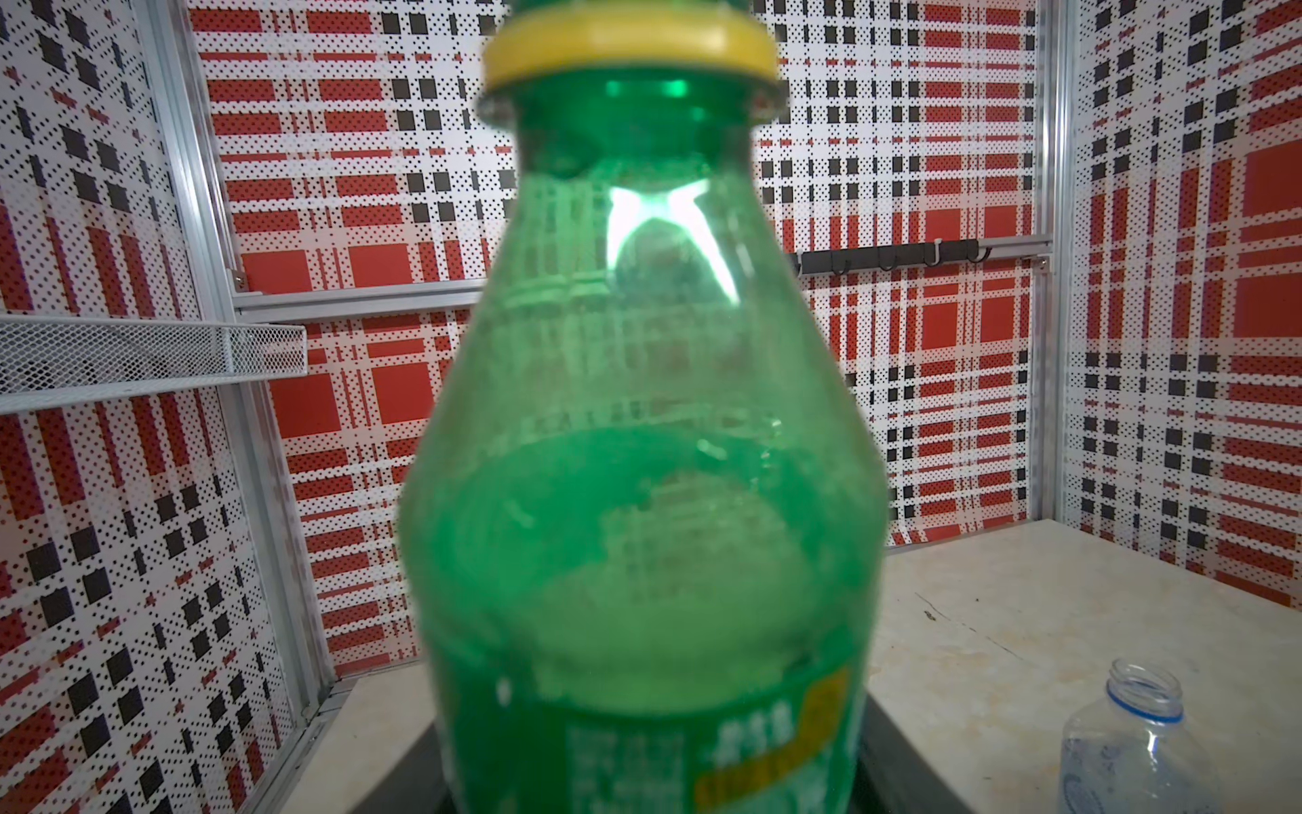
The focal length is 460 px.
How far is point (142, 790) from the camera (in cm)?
38.7
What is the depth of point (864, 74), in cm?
67.2
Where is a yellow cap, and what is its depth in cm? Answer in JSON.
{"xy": [563, 38], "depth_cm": 5.2}
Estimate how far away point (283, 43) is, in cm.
51.7
